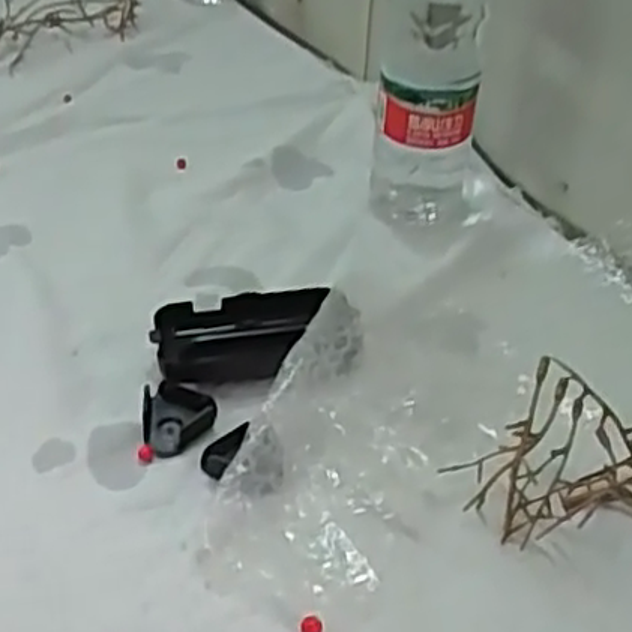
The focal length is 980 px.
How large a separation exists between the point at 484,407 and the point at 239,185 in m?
0.270

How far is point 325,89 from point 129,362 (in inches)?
14.25

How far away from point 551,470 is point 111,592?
20.7 cm

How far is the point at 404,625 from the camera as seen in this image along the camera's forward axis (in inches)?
16.49

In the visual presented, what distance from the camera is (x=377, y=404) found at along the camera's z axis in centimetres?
50.1

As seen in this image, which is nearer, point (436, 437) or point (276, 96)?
point (436, 437)

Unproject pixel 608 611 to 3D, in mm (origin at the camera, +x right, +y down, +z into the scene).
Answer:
(130, 131, 430)

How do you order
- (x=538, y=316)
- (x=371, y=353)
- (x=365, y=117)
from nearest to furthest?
(x=371, y=353) < (x=538, y=316) < (x=365, y=117)

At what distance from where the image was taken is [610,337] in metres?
0.572

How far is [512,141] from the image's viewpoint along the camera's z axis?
2.398 feet

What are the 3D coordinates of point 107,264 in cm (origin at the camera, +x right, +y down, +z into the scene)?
(-12.8, -3.1, 60.5)

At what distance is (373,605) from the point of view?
0.422 meters

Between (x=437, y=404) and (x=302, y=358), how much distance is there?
81 mm

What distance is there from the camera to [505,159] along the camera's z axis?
0.738 meters

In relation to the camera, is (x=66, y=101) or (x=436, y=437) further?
(x=66, y=101)

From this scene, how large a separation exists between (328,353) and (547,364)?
0.351 feet

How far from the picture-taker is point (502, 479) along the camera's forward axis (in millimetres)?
464

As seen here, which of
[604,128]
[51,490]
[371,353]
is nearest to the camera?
[51,490]

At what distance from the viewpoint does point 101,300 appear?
577 millimetres

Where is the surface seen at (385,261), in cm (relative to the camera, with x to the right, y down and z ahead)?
(4.4, -3.4, 62.2)

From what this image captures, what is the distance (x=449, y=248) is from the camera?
0.641 m

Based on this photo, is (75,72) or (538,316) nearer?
(538,316)

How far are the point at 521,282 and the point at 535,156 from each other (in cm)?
14.0
